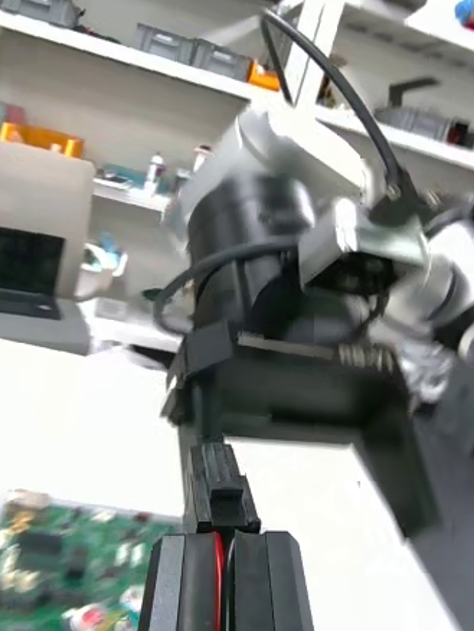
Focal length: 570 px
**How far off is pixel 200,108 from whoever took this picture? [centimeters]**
261.0 cm

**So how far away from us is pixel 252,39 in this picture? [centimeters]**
257.5 cm

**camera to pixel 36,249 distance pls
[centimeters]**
183.1 cm

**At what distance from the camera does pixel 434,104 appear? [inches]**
112.1 in

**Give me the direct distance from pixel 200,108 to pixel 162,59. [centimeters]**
48.0 cm

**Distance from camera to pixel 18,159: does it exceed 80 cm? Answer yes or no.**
yes

